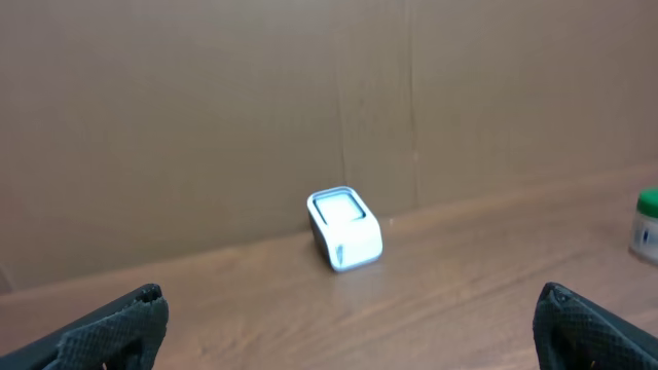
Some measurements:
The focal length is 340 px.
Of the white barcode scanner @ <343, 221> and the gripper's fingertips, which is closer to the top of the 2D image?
the white barcode scanner @ <343, 221>
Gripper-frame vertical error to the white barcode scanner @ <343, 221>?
20.9 cm down
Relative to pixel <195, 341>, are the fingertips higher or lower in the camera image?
higher
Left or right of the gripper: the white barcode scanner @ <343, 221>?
right
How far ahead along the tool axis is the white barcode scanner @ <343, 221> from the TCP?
37.7 cm
